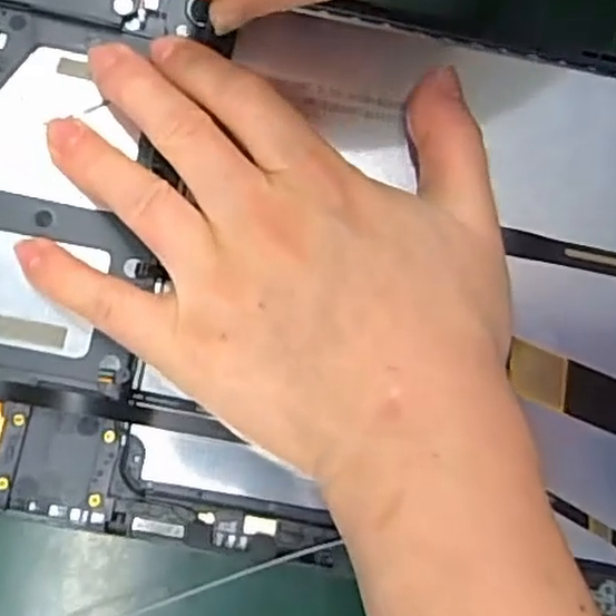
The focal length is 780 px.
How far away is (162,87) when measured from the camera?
18.9cm

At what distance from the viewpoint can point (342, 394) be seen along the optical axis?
0.169 m

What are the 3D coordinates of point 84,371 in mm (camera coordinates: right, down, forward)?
(-54, 15, 187)

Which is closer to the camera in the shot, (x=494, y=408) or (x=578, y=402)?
(x=494, y=408)

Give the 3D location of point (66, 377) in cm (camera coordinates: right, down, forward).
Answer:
(-5.8, 1.6, 18.6)

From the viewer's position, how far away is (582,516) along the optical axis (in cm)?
19.9

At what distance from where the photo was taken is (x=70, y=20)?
20.2cm

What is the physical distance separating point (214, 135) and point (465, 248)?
65 millimetres

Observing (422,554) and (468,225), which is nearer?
(422,554)

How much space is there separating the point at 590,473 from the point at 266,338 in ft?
0.301

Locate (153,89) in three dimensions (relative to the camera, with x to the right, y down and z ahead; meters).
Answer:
(-0.038, -0.054, 0.187)

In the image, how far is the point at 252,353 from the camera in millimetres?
175

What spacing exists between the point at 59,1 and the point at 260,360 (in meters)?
0.112

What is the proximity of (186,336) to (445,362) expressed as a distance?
0.058 metres

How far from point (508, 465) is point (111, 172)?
113 millimetres

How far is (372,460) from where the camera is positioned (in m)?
0.166

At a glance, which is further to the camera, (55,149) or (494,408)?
(55,149)

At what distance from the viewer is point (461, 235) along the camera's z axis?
186 mm

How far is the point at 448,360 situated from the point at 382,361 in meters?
0.015

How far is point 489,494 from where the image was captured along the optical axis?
16.1 cm

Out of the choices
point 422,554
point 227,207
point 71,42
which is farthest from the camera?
point 71,42

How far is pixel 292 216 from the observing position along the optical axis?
0.592 ft

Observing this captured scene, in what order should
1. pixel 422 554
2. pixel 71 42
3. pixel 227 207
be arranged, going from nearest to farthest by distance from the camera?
pixel 422 554
pixel 227 207
pixel 71 42
